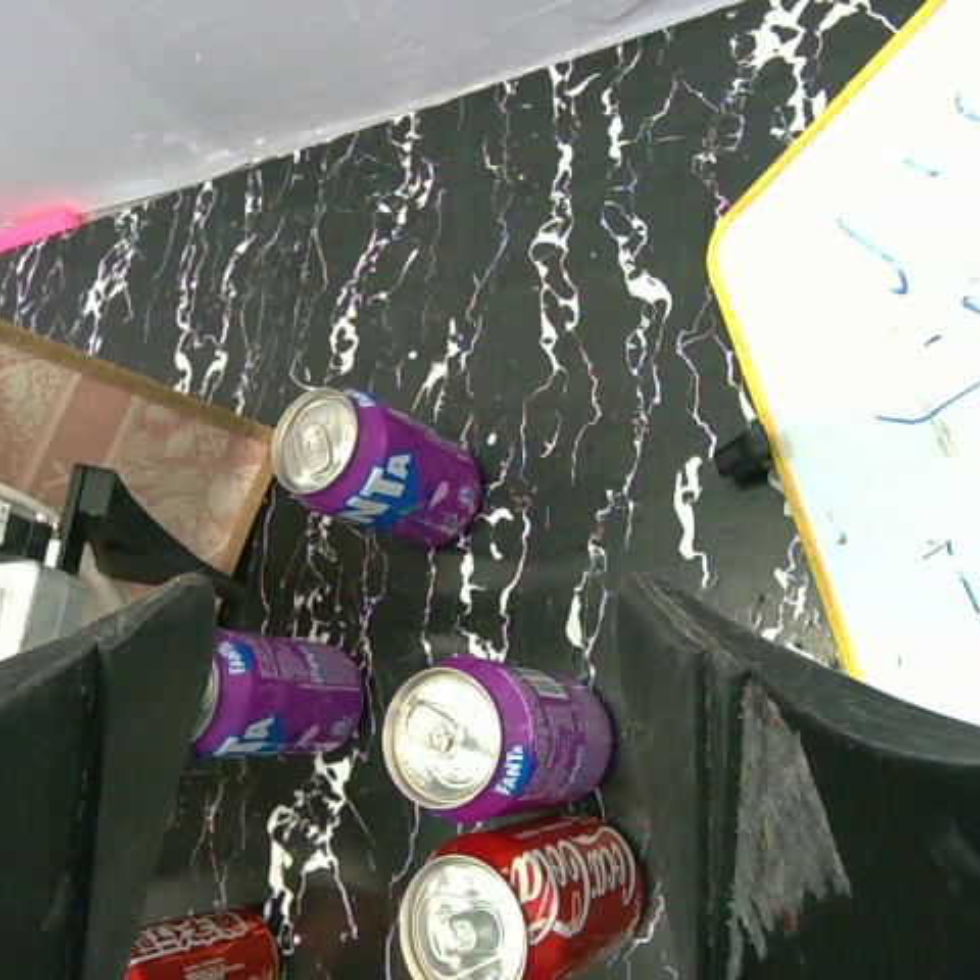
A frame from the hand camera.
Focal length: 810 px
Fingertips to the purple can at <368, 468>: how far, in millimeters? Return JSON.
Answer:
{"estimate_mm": 239}
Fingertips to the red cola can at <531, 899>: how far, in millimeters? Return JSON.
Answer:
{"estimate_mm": 192}
